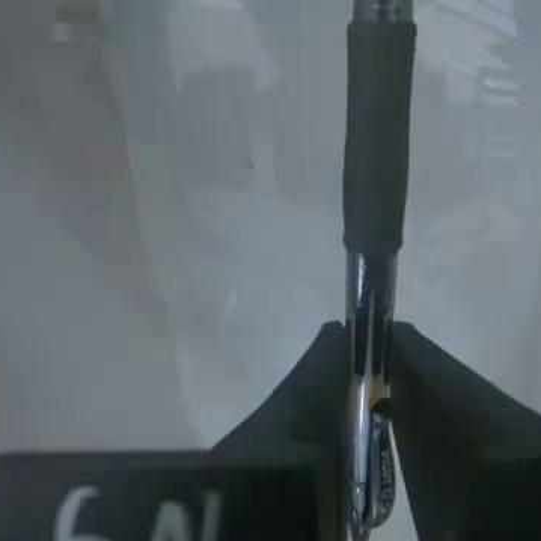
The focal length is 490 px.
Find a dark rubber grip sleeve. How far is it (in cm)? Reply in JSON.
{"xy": [379, 39], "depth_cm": 8.0}
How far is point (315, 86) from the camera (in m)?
0.14
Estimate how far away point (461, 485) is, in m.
0.06
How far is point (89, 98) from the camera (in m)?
0.14
